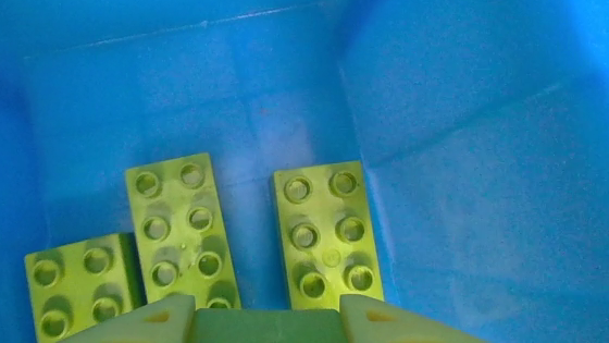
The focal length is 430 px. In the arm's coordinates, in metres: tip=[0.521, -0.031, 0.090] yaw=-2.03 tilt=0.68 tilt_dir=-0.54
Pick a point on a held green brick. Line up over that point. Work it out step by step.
Held green brick: pixel (261, 338)
Spot straight below the gripper: (268, 318)
Error right in the image: about -0.002 m
Error up in the image: about 0.000 m
Image right, in the arm's axes = (cos(yaw), sin(yaw)) = (cos(-2.03), sin(-2.03)) = (-0.443, -0.896)
Image up, in the arm's axes = (-sin(yaw), cos(yaw)) = (0.896, -0.443)
Move = error right * image right + error up * image up = -0.002 * (-0.443, -0.896) + 0.000 * (0.896, -0.443) = (0.001, 0.002) m
Target = tip + move = (0.521, -0.031) + (0.001, 0.002) = (0.522, -0.029) m
Length of the move = sqrt(0.001^2 + 0.002^2) = 0.002 m
Lined up already (within 0.02 m)? 0.002 < 0.02, so yes
